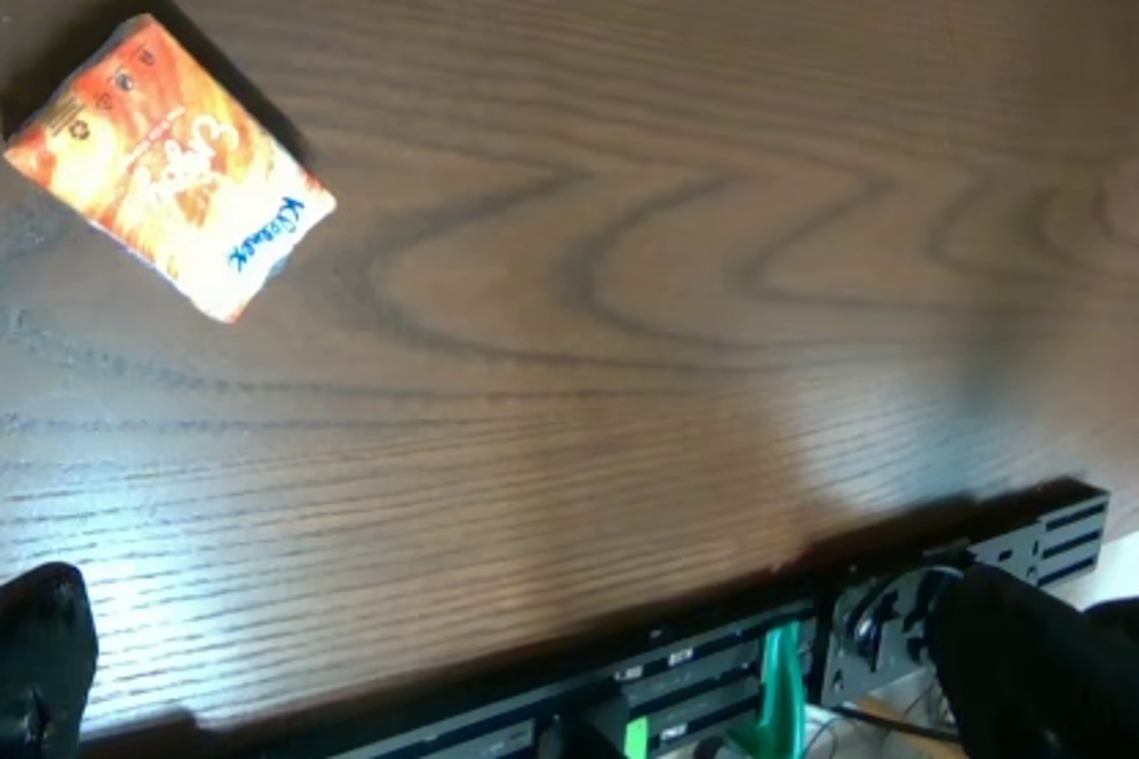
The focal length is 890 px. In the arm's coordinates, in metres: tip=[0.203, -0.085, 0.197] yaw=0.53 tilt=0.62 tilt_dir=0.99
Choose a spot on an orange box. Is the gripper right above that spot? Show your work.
Orange box: pixel (143, 146)
Spot straight below the gripper: (131, 294)
Error right in the picture ≈ 0.000 m
Error up in the picture ≈ 0.045 m
Picture right, in the arm's axes = (cos(yaw), sin(yaw)) = (cos(0.53), sin(0.53)) = (0.863, 0.506)
Picture up, in the arm's axes = (-sin(yaw), cos(yaw)) = (-0.506, 0.863)
Move = error right × picture right + error up × picture up = 0.000 × (0.863, 0.506) + 0.045 × (-0.506, 0.863) = (-0.023, 0.039) m
New position = tip + move = (0.203, -0.085) + (-0.023, 0.039) = (0.180, -0.046) m
Length of the move = √((-0.023)² + 0.039²) = 0.045 m
Lined up (within 0.02 m)? 0.045 ≥ 0.02, so no
